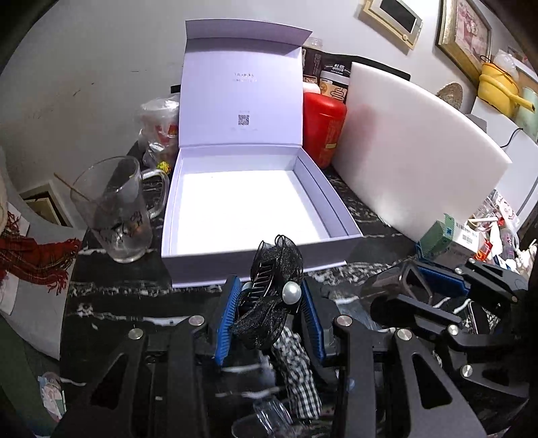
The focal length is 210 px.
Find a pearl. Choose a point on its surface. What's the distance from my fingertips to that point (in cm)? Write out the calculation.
Where the fingertips would meet: pixel (267, 281), depth ≈ 13.1 cm
Pearl: pixel (292, 292), depth ≈ 9.5 cm
Forward = object depth − fingertip depth = 9.5 − 13.1 = -3.6 cm
Right of the fingertips ≈ 1.2 cm
Down from the fingertips ≈ -0.4 cm
Total distance = √(forward² + right² + down²) = √((-3.6)² + 1.2² + (-0.4)²) = 3.8 cm
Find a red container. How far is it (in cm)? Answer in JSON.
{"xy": [323, 113], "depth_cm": 32.9}
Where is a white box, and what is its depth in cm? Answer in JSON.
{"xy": [245, 183], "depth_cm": 35.2}
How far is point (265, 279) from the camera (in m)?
0.11
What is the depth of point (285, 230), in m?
0.29
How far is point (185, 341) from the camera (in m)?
0.06
